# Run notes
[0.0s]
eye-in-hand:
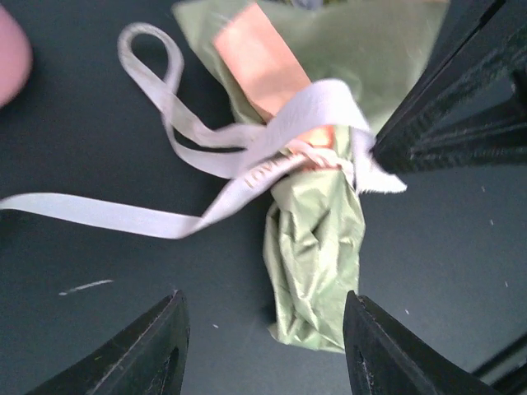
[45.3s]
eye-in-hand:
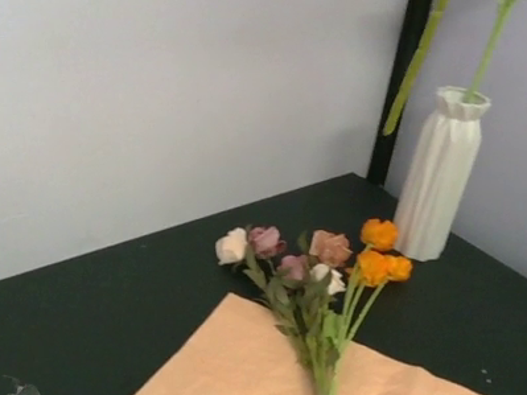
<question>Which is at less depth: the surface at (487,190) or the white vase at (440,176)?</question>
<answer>The white vase at (440,176) is nearer the lens.</answer>
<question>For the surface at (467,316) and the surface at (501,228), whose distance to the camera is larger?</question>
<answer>It's the surface at (501,228).</answer>
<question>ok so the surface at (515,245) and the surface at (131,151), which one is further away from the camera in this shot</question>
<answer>The surface at (515,245), I'd say.</answer>
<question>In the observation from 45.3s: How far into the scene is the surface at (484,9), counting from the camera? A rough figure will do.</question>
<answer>Looks like 79cm.</answer>
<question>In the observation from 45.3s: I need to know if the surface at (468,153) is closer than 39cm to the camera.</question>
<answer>No.</answer>
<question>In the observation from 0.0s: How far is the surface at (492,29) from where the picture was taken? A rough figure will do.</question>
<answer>The depth is 10cm.</answer>
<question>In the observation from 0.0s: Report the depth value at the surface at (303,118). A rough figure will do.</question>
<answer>Roughly 15cm from the viewpoint.</answer>
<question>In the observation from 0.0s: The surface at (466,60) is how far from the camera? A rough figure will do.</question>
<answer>Its depth is about 11cm.</answer>
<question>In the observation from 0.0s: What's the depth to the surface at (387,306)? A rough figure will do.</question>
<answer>29cm.</answer>
